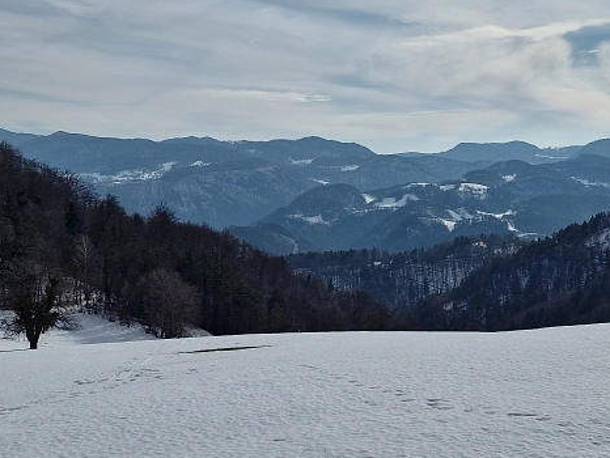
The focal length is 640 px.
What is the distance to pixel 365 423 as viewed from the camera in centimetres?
1134

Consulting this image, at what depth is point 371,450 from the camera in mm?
9756

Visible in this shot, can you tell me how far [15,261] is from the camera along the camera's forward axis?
80.7m

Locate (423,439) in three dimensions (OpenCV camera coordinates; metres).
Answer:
(1.94, 3.36, 10.06)

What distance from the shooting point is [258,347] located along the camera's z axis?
84.9ft

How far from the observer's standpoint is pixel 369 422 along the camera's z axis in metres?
11.4

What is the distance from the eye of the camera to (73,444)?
12.1 meters

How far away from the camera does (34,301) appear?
146 ft

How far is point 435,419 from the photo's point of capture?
11155 millimetres

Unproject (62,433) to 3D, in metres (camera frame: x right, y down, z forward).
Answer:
(-4.55, 3.94, 12.94)

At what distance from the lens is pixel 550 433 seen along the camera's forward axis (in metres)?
9.65
